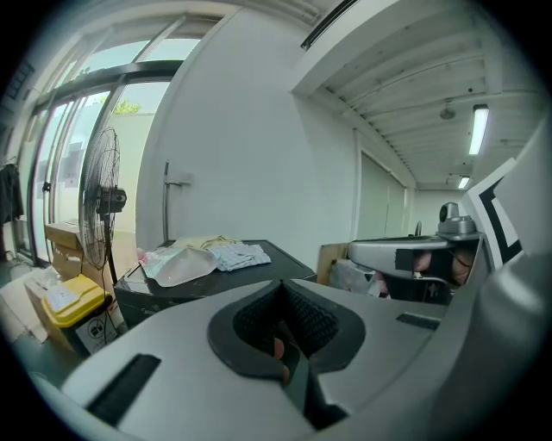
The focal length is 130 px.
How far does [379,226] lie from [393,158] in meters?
1.694

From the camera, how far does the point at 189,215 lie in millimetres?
812

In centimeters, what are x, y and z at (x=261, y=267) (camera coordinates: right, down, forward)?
(-5.5, 16.9, 43.2)

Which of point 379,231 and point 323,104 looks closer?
point 323,104

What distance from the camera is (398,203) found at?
10.514ft

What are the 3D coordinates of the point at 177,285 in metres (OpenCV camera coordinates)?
(-0.245, 0.164, 0.250)

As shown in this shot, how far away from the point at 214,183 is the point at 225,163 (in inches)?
6.74

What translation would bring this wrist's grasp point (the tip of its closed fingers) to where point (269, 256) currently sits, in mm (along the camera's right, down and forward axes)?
(-43, 109, 438)

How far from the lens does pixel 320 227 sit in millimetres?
1407

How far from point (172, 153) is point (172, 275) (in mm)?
882

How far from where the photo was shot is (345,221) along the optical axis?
1631mm

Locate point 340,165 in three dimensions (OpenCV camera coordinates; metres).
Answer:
(0.785, -0.667, 1.478)

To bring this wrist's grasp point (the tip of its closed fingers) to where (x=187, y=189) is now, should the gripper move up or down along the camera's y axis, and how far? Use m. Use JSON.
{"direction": "up", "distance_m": 0.260}

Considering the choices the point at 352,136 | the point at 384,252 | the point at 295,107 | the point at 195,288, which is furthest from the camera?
the point at 352,136

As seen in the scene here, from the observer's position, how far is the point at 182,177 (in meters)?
0.759

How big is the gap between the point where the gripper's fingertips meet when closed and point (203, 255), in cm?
32.2

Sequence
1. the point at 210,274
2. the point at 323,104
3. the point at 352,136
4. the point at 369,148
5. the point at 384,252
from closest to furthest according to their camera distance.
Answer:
the point at 384,252 < the point at 210,274 < the point at 323,104 < the point at 352,136 < the point at 369,148

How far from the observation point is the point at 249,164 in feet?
3.188

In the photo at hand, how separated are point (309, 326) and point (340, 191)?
1.685 m

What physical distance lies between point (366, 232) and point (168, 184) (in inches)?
113.83

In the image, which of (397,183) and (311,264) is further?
(397,183)

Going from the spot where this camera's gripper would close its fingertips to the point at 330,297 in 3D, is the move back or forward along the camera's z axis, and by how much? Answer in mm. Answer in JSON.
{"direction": "back", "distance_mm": 36}

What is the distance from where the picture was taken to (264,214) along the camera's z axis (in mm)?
1079

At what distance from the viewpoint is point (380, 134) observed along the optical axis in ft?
6.081

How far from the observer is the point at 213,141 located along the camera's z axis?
32.30 inches

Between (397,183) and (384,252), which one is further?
(397,183)

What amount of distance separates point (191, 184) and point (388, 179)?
12.908ft
